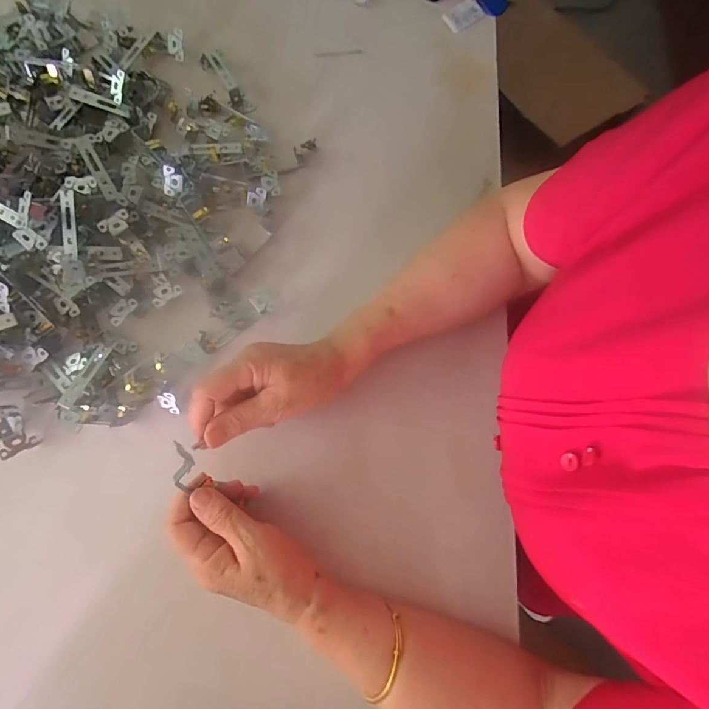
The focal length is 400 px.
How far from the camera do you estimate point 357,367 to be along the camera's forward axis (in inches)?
14.00

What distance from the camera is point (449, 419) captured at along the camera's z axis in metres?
0.424

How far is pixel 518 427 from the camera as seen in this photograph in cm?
30.0

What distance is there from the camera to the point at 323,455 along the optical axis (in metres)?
0.394

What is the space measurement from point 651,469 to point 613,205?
0.159 meters

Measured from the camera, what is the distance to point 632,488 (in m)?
0.230

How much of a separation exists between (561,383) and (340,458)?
21.4 centimetres

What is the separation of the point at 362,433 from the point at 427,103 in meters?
0.430

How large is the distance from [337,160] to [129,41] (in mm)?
310

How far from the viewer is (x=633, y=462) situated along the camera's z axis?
23.5 cm

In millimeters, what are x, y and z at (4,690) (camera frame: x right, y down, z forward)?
(-329, 315, 367)

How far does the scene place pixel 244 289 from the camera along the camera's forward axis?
43.6 cm

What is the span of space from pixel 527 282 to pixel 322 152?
0.280m

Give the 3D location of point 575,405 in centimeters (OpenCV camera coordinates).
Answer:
(14.1, 3.3, 26.4)

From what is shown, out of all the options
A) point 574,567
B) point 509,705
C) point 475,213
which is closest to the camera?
point 574,567

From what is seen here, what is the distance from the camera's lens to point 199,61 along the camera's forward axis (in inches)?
19.04

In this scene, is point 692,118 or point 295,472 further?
point 295,472

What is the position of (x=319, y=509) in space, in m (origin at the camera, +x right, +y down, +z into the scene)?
(-0.034, 0.146, 0.381)

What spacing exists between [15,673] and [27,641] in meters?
0.026

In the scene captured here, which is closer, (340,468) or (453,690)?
(453,690)

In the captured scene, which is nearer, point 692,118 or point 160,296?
point 692,118

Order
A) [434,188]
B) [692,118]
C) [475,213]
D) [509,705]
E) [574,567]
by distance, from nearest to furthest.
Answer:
[692,118]
[574,567]
[509,705]
[475,213]
[434,188]

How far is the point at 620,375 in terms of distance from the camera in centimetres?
24.0
